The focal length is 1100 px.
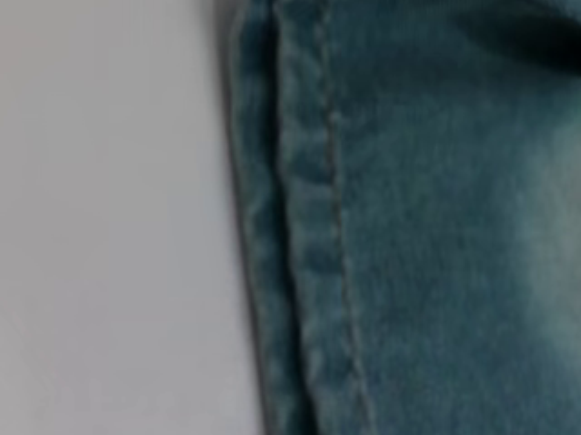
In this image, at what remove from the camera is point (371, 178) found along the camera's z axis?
0.202 metres

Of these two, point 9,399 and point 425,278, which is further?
point 425,278

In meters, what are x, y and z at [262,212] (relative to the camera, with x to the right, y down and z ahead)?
(-0.005, -0.001, 0.182)

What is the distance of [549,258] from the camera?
25.0 cm

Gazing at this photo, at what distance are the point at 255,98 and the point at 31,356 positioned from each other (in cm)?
5.9

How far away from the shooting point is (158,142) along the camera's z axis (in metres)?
0.171

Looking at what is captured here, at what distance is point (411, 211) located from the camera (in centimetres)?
21.1

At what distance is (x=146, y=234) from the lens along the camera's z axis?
165 mm

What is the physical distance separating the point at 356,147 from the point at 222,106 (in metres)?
0.030

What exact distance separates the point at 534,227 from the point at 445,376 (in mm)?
53

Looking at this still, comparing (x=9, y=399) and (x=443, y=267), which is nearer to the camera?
(x=9, y=399)

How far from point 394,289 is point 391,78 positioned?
41 mm

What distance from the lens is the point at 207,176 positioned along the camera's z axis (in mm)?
177

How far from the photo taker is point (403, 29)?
0.220m

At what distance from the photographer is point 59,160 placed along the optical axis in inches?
6.16

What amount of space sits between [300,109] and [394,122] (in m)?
0.029

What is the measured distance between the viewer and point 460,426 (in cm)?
21.0

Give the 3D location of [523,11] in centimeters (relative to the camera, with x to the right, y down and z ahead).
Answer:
(5.1, -4.5, 24.0)

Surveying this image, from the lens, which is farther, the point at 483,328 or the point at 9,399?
the point at 483,328

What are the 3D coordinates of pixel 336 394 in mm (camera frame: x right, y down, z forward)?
(8, 29, 185)
